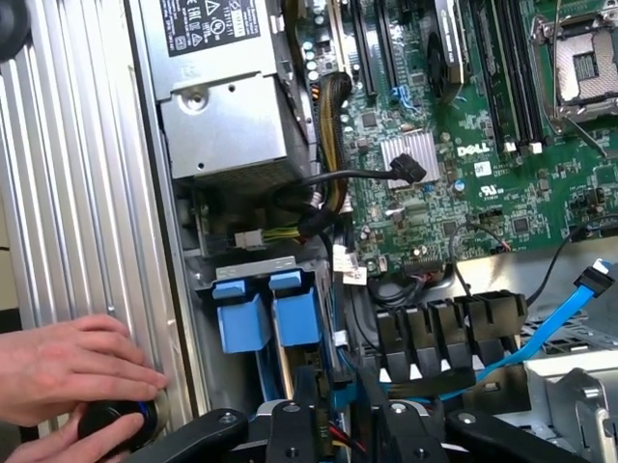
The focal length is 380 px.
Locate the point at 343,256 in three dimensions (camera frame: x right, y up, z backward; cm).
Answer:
(2.6, -1.5, -28.2)

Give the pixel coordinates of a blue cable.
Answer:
[571,309]

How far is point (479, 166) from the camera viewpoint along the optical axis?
329 mm

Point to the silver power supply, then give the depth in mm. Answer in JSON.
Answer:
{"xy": [226, 125], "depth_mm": 200}

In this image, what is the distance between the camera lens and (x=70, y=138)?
39.7cm

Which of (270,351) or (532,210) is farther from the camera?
(532,210)

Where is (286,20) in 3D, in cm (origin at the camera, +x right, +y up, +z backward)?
(-1.7, 16.8, -29.5)

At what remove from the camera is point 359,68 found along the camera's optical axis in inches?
13.31

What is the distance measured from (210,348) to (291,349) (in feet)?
0.153

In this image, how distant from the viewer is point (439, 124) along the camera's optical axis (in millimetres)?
333

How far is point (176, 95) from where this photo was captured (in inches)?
7.98

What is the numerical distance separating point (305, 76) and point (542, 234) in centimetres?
25.0

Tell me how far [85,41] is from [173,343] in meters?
0.328

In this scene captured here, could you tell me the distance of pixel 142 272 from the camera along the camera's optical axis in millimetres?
391

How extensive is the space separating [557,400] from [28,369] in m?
0.397

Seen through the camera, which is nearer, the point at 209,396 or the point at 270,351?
the point at 209,396

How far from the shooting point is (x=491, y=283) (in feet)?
1.128

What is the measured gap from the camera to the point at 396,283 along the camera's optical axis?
34.5cm

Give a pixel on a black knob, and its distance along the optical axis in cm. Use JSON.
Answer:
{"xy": [97, 419], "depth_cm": 33.3}

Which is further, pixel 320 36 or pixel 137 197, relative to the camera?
pixel 137 197
